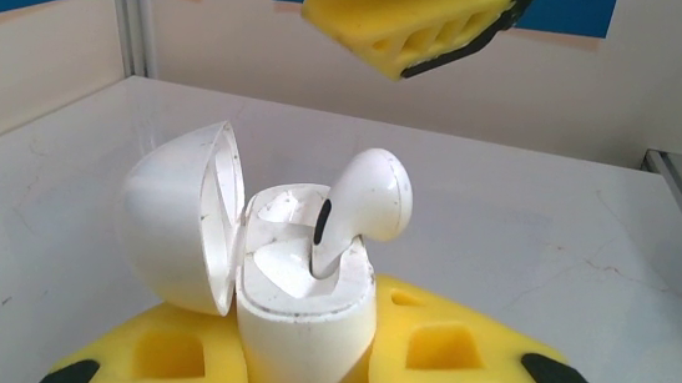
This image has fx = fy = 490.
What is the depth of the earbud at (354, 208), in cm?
7.6
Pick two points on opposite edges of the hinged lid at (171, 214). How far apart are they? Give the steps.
Physical size ≈ 1.8 cm
Endpoints: (125, 211), (240, 220)
Apparent size = √((240 − 125)² + (220 − 211)²) = 115 px
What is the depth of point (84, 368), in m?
0.063
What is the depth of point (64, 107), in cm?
63.7
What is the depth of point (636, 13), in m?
0.532
